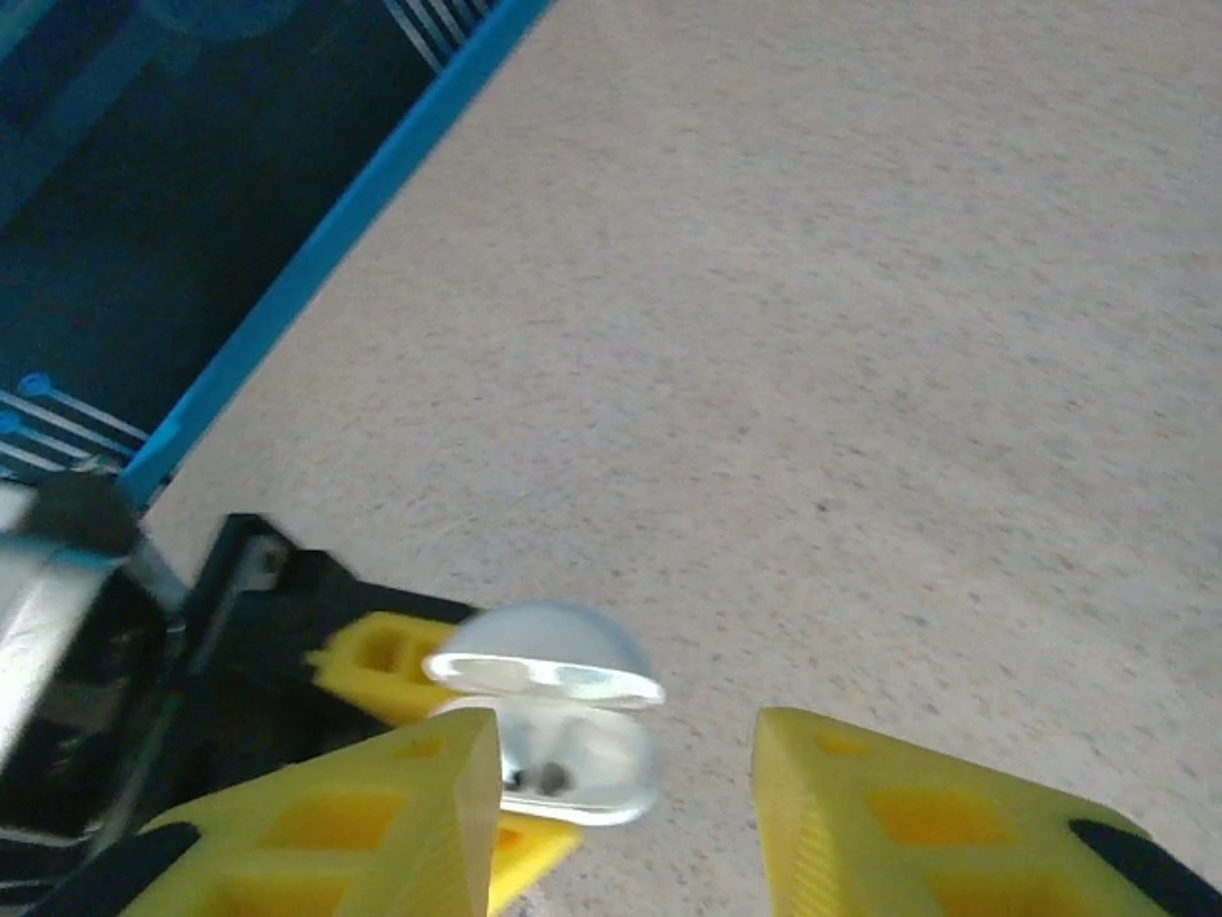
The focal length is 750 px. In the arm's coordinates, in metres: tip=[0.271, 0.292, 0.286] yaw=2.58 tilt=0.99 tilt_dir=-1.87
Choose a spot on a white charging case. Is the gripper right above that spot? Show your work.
White charging case: at (558, 669)
Where the gripper would land: (863, 820)
Offset right in the picture ≈ -0.031 m
Offset up in the picture ≈ 0.021 m
Picture right, in the arm's axes = (cos(yaw), sin(yaw)) = (cos(2.58), sin(2.58)) = (-0.846, 0.533)
Picture up, in the arm's axes = (-sin(yaw), cos(yaw)) = (-0.533, -0.846)
Move = offset right × picture right + offset up × picture up = -0.031 × (-0.846, 0.533) + 0.021 × (-0.533, -0.846) = (0.015, -0.034) m
New position = tip + move = (0.271, 0.292) + (0.015, -0.034) = (0.286, 0.258) m
Distance to move = √(0.015² + (-0.034)²) = 0.037 m
Lined up (within 0.02 m)? 0.037 ≥ 0.02, so no
